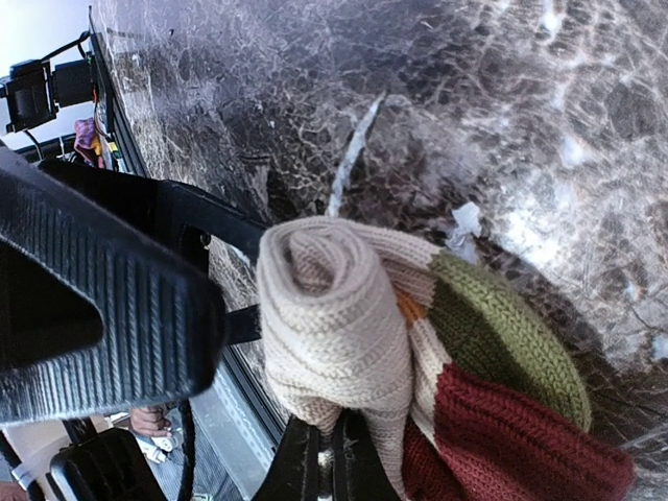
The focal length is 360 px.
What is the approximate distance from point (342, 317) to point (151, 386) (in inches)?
1.37

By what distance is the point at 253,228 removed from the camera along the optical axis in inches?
3.92

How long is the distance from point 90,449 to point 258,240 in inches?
3.60

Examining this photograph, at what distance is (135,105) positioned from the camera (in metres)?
0.258

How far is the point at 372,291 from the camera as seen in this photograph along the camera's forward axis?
0.212 ft

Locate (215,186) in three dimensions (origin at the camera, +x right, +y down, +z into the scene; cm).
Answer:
(-5.1, -3.0, 15.9)

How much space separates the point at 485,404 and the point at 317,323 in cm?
3.7

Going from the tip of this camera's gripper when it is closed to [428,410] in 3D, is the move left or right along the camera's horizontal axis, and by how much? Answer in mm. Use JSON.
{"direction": "right", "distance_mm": 23}

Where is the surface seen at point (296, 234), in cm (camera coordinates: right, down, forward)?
(-0.6, -0.3, 7.6)

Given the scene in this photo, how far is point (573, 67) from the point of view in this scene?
4.0 centimetres

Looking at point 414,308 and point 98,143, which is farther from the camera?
point 98,143

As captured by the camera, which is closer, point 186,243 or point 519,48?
point 519,48

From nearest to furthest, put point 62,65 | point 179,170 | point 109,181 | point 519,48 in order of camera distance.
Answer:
point 519,48 < point 109,181 < point 179,170 < point 62,65

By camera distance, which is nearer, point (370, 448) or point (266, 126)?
point (370, 448)

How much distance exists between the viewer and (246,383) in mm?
226

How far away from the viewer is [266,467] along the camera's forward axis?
27.3cm

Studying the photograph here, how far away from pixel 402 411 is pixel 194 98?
0.506 feet

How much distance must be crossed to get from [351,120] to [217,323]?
0.195 feet

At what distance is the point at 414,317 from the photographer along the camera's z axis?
0.235ft

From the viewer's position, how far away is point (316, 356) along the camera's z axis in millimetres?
66

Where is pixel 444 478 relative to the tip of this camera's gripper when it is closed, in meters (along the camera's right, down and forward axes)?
(0.030, 0.006, -0.019)

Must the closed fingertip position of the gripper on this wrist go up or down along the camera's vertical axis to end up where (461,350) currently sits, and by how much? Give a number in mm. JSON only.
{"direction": "up", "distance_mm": 31}

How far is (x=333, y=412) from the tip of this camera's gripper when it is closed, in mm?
24

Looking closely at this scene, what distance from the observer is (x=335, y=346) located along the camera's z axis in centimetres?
6.4

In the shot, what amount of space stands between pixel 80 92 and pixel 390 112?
490 millimetres

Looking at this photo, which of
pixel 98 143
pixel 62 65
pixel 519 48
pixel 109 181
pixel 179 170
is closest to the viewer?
pixel 519 48

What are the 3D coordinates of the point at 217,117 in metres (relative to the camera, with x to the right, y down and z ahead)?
(-0.044, -0.055, 0.136)
